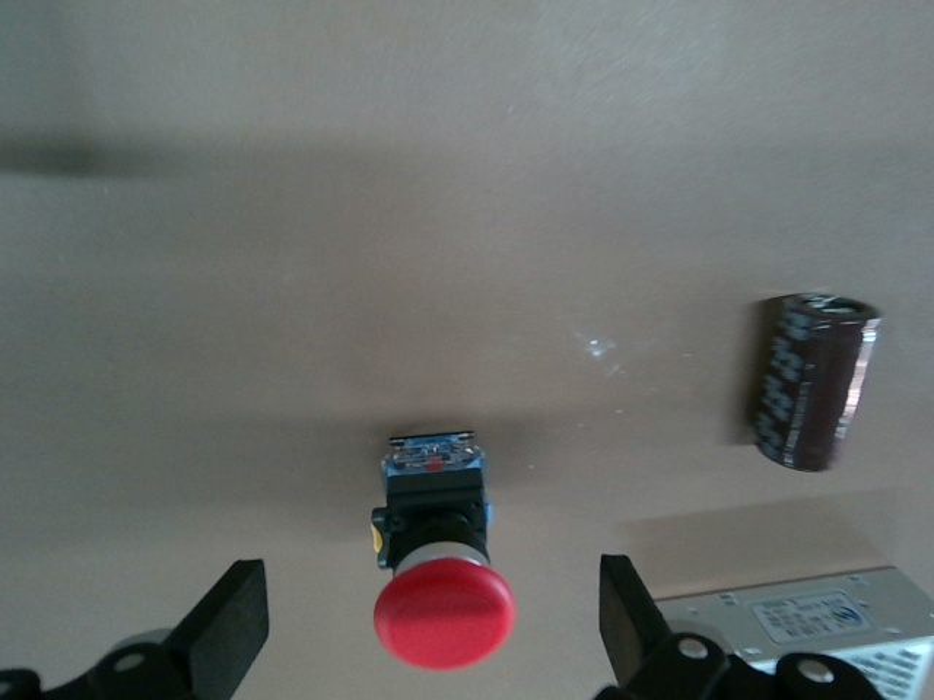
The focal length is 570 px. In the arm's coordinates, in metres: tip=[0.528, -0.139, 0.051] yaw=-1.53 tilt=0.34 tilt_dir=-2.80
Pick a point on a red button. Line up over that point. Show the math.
Red button: at (442, 613)
Going straight down, the gripper lands at: (436, 570)
Offset right in the image ≈ 0.001 m
Offset up in the image ≈ -0.003 m
Image right, in the arm's axes = (cos(yaw), sin(yaw)) = (cos(-1.53), sin(-1.53)) = (0.041, -0.999)
Image up, in the arm's axes = (-sin(yaw), cos(yaw)) = (0.999, 0.041)
Move = offset right × image right + offset up × image up = 0.001 × (0.041, -0.999) + (-0.003) × (0.999, 0.041) = (-0.003, -0.001) m
New position = tip + move = (0.528, -0.139) + (-0.003, -0.001) = (0.525, -0.140) m
Distance to move = √((-0.003)² + (-0.001)²) = 0.003 m
Lined up before the move (within 0.02 m)? 0.003 < 0.02, so yes
